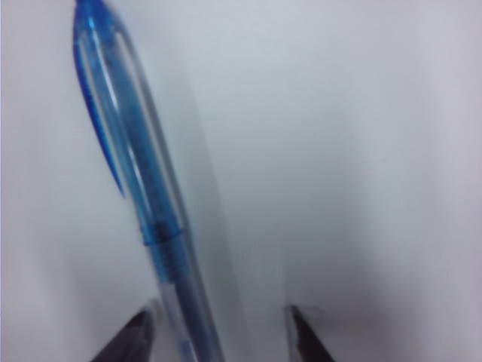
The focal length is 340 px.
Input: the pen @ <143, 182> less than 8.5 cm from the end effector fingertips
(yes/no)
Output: Yes
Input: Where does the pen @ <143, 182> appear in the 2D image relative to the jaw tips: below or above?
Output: Above
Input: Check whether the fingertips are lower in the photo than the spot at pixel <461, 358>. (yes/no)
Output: No
